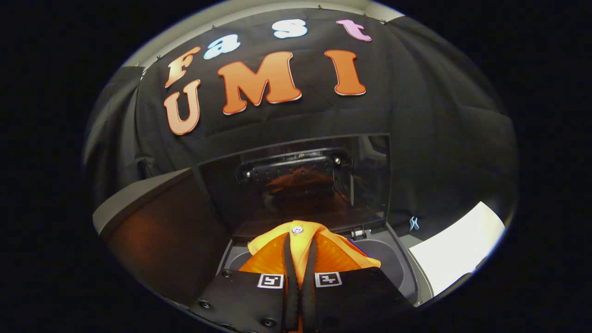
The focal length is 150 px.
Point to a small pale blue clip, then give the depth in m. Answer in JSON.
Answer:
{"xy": [413, 223], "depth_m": 0.891}

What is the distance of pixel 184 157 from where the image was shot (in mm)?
697

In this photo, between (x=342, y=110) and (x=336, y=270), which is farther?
(x=342, y=110)

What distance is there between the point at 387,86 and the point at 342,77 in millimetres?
268

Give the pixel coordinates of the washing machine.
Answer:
(393, 266)

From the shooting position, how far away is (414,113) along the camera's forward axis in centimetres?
61.1

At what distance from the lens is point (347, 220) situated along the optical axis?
0.963 ft

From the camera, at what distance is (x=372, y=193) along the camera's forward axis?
27.1 centimetres

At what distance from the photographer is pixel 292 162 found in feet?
0.843

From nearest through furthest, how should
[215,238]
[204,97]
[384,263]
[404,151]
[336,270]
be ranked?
1. [336,270]
2. [384,263]
3. [215,238]
4. [204,97]
5. [404,151]

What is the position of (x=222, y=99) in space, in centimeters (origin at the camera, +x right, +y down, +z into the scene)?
(-38.6, -39.7, 58.3)

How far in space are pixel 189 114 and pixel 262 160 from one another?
2.356 ft

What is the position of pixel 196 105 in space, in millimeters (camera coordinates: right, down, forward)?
(-558, -391, 578)

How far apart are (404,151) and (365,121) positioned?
1.068 ft

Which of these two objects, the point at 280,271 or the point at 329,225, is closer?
the point at 280,271

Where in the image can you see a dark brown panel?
[162, 231]

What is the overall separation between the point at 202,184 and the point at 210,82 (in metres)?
0.664

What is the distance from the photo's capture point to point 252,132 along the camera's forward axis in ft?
2.167

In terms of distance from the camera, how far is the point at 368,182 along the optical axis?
26.5 centimetres

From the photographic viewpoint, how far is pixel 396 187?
795 mm
